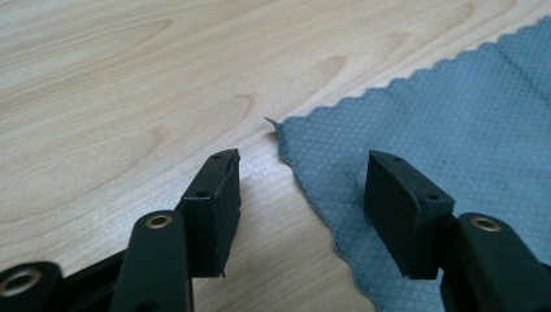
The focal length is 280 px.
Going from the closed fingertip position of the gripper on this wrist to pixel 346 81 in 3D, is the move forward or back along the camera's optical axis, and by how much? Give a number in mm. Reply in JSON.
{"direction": "forward", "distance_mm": 20}

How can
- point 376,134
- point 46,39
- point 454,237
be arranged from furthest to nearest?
point 46,39 > point 376,134 > point 454,237

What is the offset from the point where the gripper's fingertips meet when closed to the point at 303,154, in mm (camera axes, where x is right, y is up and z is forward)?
(2, 8, 5)

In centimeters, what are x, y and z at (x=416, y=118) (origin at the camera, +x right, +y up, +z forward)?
(6.3, 1.7, 12.5)

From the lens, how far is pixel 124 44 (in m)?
0.142

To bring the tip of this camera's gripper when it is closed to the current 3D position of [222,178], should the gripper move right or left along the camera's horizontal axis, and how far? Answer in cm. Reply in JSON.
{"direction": "left", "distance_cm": 2.4}

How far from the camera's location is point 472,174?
0.377 ft

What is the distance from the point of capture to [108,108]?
0.415 feet

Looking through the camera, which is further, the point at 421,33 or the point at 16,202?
the point at 421,33

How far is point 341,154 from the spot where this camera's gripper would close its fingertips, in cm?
2.0

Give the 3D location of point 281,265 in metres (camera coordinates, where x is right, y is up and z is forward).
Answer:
(0.002, -0.039, 0.101)

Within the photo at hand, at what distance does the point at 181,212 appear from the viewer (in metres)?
0.068

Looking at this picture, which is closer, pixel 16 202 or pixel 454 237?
pixel 454 237

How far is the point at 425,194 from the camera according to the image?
6.8cm

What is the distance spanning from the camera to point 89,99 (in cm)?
12.9

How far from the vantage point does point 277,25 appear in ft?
0.485

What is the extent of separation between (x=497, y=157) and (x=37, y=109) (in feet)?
0.664

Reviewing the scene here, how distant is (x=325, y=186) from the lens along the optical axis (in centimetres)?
11.3

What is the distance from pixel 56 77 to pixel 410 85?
0.168 meters

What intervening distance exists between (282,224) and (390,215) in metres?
0.042

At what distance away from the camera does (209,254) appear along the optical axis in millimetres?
68

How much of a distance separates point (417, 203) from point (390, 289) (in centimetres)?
4.7

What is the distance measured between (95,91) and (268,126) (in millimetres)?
83

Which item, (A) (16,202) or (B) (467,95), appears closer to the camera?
(A) (16,202)

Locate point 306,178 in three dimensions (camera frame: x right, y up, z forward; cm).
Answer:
(1.2, -0.9, 11.4)

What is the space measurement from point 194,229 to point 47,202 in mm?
81

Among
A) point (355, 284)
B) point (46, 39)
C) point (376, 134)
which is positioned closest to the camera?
point (355, 284)
